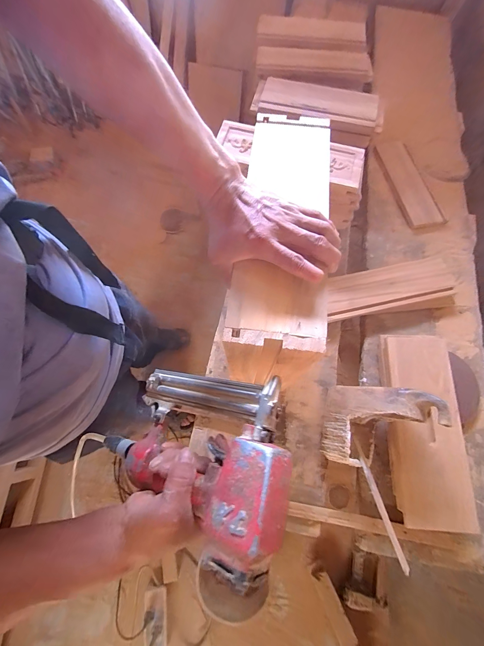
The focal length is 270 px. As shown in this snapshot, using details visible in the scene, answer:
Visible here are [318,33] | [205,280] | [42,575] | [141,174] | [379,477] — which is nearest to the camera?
[42,575]

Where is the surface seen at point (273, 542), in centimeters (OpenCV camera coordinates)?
(2.7, 18.3, 23.0)

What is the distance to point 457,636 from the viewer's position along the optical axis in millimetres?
749

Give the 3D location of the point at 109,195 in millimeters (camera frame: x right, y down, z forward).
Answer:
(-865, -837, 1799)

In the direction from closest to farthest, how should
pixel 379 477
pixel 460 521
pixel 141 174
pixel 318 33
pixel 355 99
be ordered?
pixel 460 521
pixel 379 477
pixel 355 99
pixel 318 33
pixel 141 174

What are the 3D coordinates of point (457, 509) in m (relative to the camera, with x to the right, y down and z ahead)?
(0.396, 0.343, 0.503)

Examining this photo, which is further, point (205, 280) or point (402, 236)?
point (205, 280)

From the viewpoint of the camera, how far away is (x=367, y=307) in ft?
2.262

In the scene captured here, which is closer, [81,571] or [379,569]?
[81,571]

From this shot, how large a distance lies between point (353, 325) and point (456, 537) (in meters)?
0.974

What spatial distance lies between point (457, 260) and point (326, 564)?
1.183 m

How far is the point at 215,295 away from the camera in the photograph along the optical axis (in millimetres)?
1465

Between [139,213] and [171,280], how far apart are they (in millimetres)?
593

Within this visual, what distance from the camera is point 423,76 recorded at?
113.2 cm

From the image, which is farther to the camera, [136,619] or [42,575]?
[136,619]

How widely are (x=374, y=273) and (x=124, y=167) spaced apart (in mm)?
1854

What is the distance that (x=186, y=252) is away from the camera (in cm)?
155.4

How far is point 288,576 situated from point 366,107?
1.595 m

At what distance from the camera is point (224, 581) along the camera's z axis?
104.0 cm

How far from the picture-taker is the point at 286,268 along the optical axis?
0.987 ft

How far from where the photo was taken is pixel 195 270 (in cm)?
152.4

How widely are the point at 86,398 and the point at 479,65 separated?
201.5 centimetres

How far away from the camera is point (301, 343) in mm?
289
